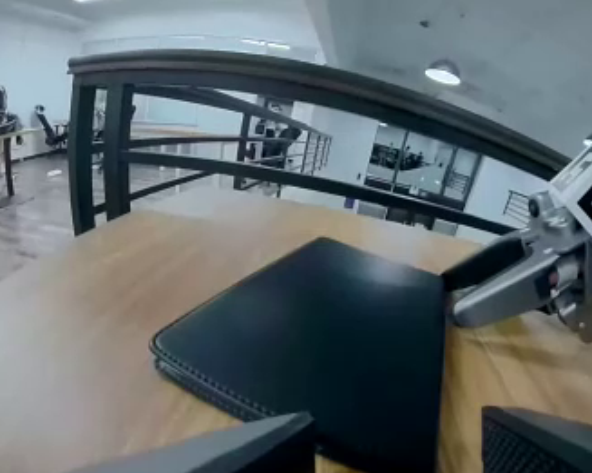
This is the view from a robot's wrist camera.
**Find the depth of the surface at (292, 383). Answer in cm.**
12.7 centimeters

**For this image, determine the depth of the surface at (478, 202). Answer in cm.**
632.5 centimeters

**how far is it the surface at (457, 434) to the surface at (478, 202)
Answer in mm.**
7925 millimeters

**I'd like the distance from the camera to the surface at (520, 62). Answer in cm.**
332.6 centimeters

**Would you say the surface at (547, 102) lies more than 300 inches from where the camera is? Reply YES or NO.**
NO

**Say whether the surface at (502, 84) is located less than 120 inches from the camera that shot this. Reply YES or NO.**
NO

